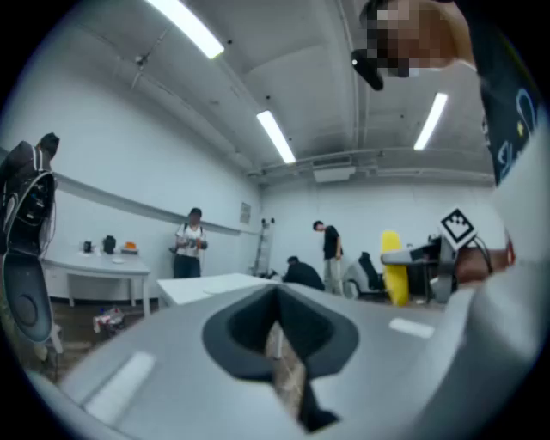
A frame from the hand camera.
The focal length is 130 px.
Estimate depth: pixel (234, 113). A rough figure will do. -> 194 cm
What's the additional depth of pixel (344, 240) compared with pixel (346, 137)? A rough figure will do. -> 60 cm
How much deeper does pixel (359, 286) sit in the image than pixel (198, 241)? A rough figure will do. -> 71 cm
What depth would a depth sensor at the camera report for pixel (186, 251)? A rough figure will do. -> 166 cm
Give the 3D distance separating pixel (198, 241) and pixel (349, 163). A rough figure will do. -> 334 cm
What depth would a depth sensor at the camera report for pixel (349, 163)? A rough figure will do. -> 261 cm
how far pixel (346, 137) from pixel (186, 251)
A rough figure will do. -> 389 cm
